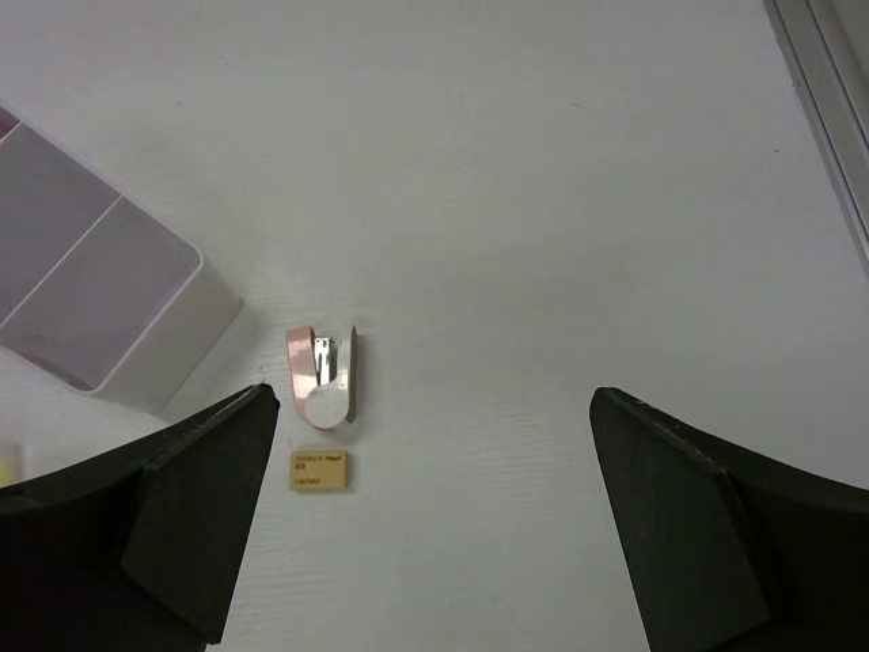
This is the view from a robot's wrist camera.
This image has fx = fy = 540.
The distance separating the tan eraser near x=319, y=472 from the fingertips is 182 millimeters.
